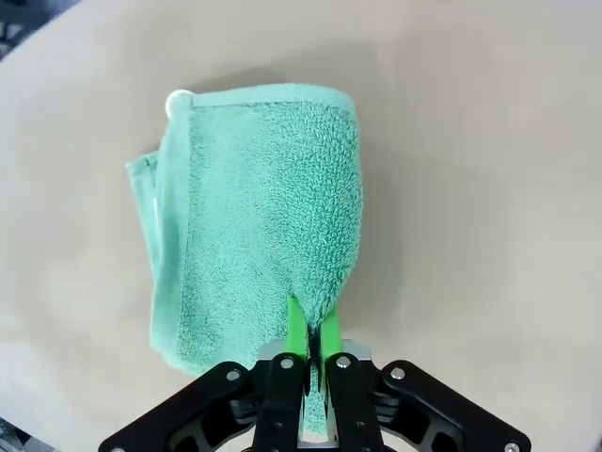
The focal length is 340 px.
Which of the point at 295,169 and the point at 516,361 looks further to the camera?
the point at 516,361

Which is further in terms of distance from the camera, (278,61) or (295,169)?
(278,61)

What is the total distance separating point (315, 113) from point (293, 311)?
81 millimetres

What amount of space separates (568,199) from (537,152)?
0.043 meters

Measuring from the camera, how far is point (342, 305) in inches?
9.21

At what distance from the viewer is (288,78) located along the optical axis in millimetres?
200

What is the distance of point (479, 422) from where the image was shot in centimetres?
7.3

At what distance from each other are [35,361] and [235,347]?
394 millimetres

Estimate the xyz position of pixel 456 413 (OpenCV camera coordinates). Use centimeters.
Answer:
(4.3, 5.0, 7.9)

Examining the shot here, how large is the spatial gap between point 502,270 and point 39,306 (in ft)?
1.496

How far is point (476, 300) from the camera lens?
21.6cm

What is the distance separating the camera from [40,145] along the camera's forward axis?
249mm

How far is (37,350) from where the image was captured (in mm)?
332

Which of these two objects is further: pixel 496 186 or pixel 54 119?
pixel 54 119

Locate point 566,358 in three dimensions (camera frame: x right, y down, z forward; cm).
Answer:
(22.5, 10.7, 21.3)

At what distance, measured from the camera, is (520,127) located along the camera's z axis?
181 millimetres

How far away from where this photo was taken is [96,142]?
0.776ft

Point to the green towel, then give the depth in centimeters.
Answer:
(264, 208), 14.8 centimeters
